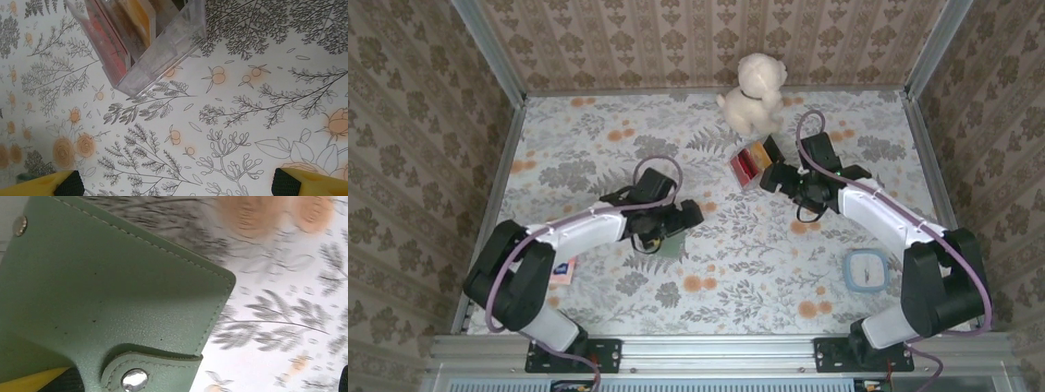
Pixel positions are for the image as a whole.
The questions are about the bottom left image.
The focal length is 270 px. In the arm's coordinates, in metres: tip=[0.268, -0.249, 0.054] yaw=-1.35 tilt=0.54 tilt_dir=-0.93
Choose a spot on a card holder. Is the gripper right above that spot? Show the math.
Card holder: at (107, 315)
Spot straight below the gripper: (199, 367)
Gap right in the image ≈ -0.030 m
Gap up in the image ≈ 0.026 m
Image right, in the arm's axes = (cos(yaw), sin(yaw)) = (cos(-1.35), sin(-1.35)) = (0.219, -0.976)
Image up, in the arm's axes = (-sin(yaw), cos(yaw)) = (0.976, 0.219)
Move = gap right * image right + gap up * image up = -0.030 * (0.219, -0.976) + 0.026 * (0.976, 0.219) = (0.019, 0.035) m
Target = tip + move = (0.268, -0.249) + (0.019, 0.035) = (0.287, -0.214) m
Length of the move = sqrt(0.019^2 + 0.035^2) = 0.040 m
Lined up (within 0.02 m)? 0.040 >= 0.02, so no
